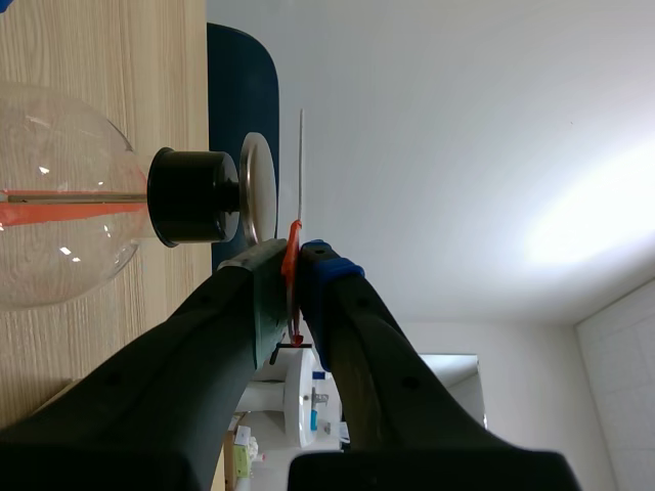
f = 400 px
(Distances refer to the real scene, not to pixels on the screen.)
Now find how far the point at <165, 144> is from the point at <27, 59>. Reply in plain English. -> The point at <165, 144> lies at a distance from the point at <27, 59> of about 6.8 inches.
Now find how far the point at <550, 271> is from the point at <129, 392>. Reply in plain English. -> The point at <550, 271> lies at a distance from the point at <129, 392> of about 87.0 inches.
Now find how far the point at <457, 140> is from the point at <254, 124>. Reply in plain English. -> The point at <457, 140> lies at a distance from the point at <254, 124> of about 32.8 inches.
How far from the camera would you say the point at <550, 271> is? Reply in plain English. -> Along the camera's viewing axis, the point at <550, 271> is 77.5 inches out.
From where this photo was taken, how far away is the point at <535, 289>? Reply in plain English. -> The camera sees the point at <535, 289> at a depth of 85.2 inches.
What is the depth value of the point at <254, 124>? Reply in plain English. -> In this image, the depth of the point at <254, 124> is roughly 24.8 inches.
